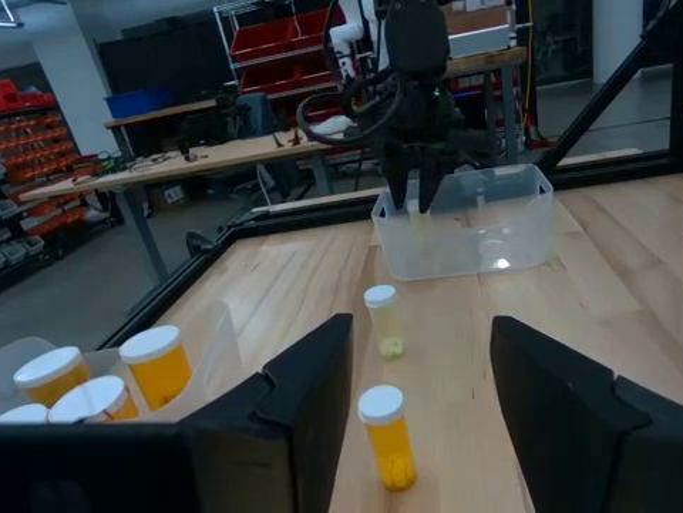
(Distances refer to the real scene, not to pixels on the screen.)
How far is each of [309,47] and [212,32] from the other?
4.667ft

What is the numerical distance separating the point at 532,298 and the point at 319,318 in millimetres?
220

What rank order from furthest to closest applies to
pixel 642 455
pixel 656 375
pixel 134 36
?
pixel 134 36 → pixel 656 375 → pixel 642 455

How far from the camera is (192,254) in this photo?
2.525 ft

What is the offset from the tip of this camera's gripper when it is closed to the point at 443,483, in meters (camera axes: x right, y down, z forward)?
(0.041, 0.118, 0.166)

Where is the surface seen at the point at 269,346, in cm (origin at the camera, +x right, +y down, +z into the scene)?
(-7.0, 9.0, 46.5)

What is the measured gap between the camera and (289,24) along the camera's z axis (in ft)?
11.385

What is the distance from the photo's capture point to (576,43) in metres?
4.497

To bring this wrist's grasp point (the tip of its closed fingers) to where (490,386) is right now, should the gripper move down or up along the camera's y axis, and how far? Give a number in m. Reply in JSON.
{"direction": "down", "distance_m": 0.079}

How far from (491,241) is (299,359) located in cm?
43.8

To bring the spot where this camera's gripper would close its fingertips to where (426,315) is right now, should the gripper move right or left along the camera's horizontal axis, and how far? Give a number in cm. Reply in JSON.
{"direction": "right", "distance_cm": 6.3}

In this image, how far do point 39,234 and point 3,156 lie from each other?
70.9cm

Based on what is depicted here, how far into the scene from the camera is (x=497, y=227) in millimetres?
473

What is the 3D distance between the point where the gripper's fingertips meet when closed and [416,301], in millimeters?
379

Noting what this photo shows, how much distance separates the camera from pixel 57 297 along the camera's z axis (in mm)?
3372

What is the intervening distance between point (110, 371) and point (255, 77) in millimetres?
3536

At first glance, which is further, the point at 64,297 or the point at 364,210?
the point at 64,297

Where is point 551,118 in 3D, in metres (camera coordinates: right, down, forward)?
(1.759, -1.153, 3.698)

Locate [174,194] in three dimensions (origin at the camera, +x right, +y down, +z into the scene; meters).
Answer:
(-1.557, -0.582, 4.516)

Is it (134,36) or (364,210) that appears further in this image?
(134,36)

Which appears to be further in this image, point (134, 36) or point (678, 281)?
point (134, 36)

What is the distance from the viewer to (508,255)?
488mm

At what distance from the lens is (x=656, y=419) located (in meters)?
0.057

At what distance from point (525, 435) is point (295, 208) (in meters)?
0.784

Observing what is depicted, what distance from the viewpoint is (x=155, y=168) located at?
2580mm

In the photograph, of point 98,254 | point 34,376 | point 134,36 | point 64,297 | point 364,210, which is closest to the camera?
point 34,376

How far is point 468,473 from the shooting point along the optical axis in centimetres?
27.5
